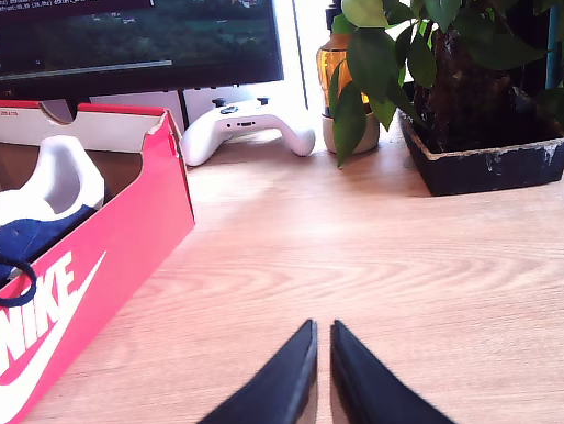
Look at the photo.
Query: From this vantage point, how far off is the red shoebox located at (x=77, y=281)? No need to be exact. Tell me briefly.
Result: 13 inches or so.
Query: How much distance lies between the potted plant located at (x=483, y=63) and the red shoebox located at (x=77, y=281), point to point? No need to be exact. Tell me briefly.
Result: 14 inches
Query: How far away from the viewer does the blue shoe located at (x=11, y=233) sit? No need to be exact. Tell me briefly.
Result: Somewhere near 12 inches.
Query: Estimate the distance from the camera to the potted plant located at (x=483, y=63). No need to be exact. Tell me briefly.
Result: The depth is 16 inches.
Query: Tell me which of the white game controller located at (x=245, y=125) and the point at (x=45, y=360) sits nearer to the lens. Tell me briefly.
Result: Going with the point at (x=45, y=360).
